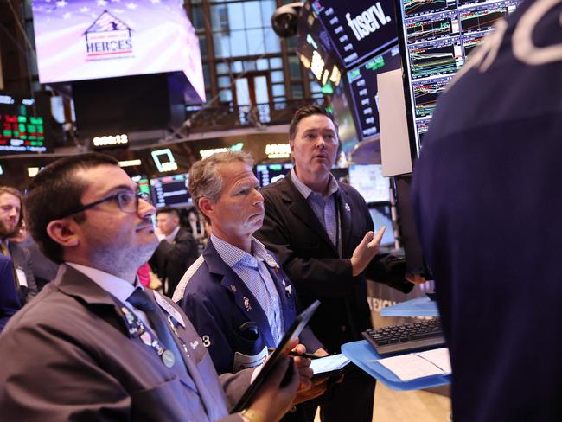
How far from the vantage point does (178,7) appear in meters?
9.08

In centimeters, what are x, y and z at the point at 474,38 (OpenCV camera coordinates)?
(73, -65, 199)

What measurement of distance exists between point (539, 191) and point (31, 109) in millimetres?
11317

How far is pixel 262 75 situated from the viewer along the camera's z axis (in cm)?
1909

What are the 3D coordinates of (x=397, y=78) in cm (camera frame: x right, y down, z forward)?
(50, -57, 225)

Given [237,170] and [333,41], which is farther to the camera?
[333,41]

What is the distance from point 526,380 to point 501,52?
340 mm

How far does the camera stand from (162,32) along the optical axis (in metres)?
8.95

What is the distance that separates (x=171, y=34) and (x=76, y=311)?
335 inches

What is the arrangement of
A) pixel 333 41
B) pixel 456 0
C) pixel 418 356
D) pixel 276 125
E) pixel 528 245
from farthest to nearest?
pixel 276 125, pixel 333 41, pixel 456 0, pixel 418 356, pixel 528 245

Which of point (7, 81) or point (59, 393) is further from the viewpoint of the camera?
point (7, 81)

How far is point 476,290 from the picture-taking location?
1.84 ft

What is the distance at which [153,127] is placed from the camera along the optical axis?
10078 mm

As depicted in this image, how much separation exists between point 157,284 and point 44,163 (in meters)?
5.66

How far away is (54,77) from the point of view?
899cm

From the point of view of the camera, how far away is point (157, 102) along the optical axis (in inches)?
389

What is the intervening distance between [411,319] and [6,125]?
8673 mm

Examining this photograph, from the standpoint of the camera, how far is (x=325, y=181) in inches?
109

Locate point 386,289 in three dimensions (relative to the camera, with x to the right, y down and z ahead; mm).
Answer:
(980, 730, 4910)

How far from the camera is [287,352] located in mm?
1606

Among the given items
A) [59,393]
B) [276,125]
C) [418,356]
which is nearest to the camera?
[59,393]

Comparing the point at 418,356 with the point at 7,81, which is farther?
the point at 7,81

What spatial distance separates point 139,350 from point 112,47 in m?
8.71
